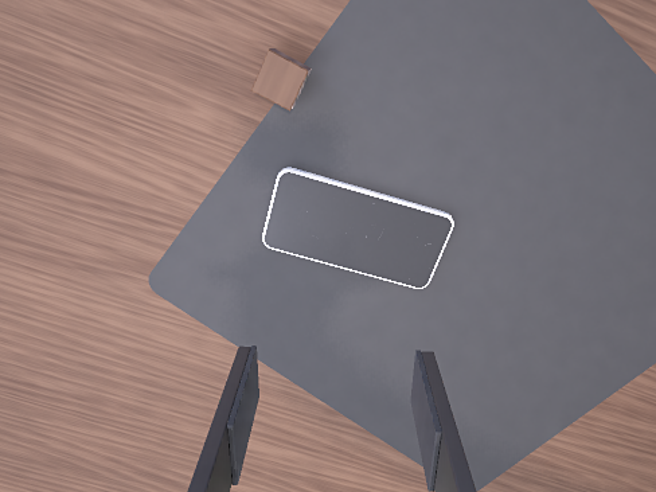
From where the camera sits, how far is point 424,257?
14.29 inches

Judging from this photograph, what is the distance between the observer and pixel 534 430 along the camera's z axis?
443 millimetres

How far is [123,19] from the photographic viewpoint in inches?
12.11

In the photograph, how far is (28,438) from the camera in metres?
0.474

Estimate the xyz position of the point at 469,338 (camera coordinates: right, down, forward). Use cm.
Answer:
(12.5, 8.1, 40.2)

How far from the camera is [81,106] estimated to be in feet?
1.092

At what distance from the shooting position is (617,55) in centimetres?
30.4

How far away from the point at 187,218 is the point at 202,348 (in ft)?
0.419

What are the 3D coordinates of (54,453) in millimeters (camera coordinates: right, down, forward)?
(-286, 217, 482)

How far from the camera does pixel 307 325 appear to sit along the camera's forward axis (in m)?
0.404

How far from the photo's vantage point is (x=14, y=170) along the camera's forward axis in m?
0.355
